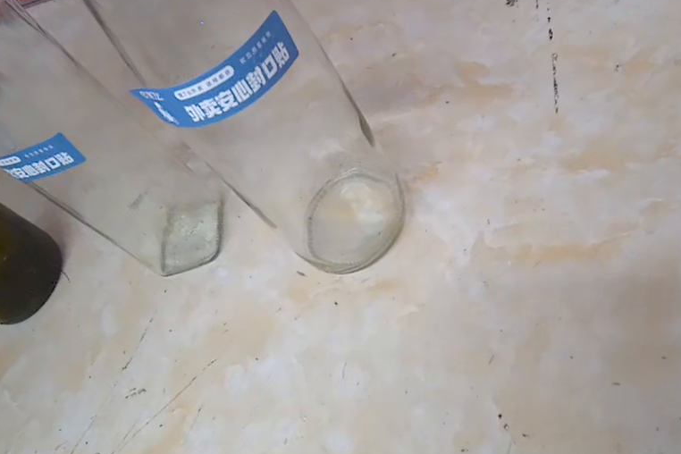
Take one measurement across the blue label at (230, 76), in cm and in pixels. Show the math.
Actual span ≈ 6.2 cm
Opposite edges: (160, 116), (292, 41)
Span in pixels = √((292 − 160)² + (116 − 41)²) = 152 px
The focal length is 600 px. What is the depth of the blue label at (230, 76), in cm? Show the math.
Distance from the camera = focal length × actual span / span in pixels = 600 × 6.2 / 152 = 24.5 cm
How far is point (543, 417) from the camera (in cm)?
28.1
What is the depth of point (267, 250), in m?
0.395
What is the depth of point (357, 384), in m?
0.328
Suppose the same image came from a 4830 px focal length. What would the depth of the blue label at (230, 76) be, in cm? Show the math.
Distance from the camera = focal length × actual span / span in pixels = 4830 × 6.2 / 152 = 197.0 cm
